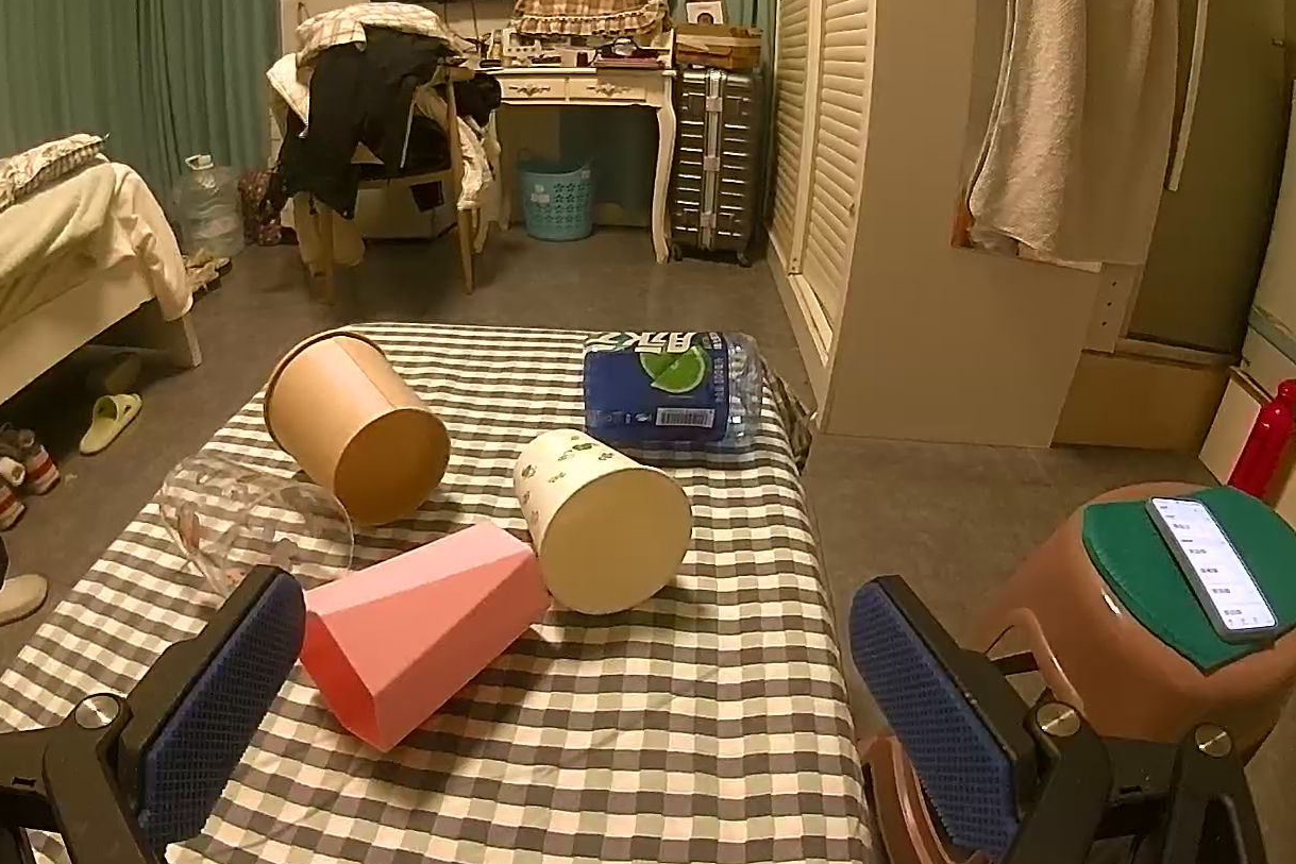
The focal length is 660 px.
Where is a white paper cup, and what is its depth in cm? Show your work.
Pixel: (602, 534)
Endpoints: (529, 539), (683, 491)
Size in the image = sqrt((683 - 529)^2 + (539 - 491)^2) = 161 px
True size: about 7.0 cm
Depth = focal length * true size / size in the image = 660 * 7.0 / 161 = 28.7 cm
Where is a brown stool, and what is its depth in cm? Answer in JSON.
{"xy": [1095, 644], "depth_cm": 32.8}
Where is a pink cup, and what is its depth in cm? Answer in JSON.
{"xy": [420, 634], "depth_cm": 21.7}
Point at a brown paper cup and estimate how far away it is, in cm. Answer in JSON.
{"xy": [359, 428], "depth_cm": 31.1}
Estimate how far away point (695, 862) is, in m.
0.180
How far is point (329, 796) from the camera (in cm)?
20.0
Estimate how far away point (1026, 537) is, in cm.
102.0
